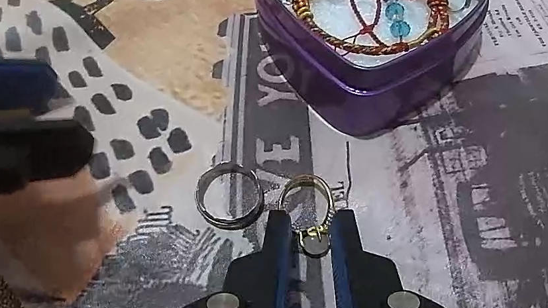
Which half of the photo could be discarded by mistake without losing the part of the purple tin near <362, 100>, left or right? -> left
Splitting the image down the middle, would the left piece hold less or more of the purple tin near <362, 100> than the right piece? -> less
